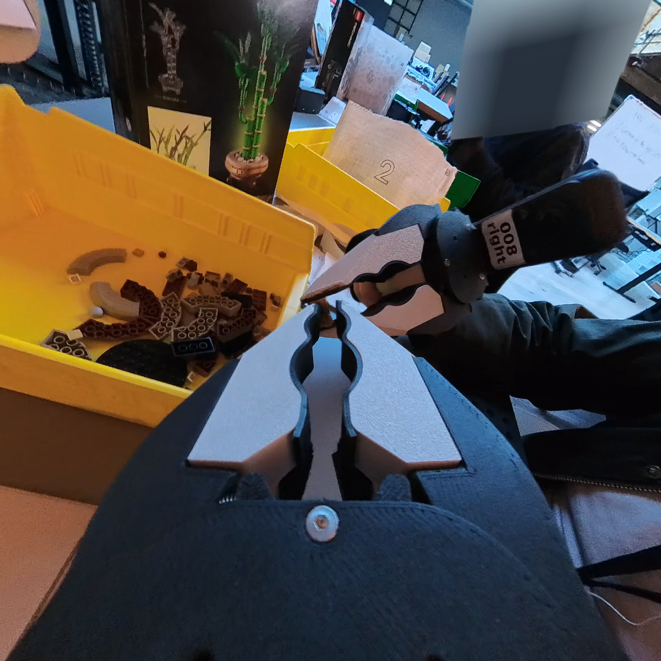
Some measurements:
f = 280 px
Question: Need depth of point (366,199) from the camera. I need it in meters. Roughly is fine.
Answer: 0.43 m.

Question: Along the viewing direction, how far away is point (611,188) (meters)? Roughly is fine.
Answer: 0.15 m.

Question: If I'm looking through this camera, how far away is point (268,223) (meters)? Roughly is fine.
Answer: 0.29 m.

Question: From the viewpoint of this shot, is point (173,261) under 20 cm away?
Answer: No.

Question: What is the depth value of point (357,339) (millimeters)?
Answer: 105 mm.

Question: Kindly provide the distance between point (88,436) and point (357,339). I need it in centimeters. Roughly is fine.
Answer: 21 cm.

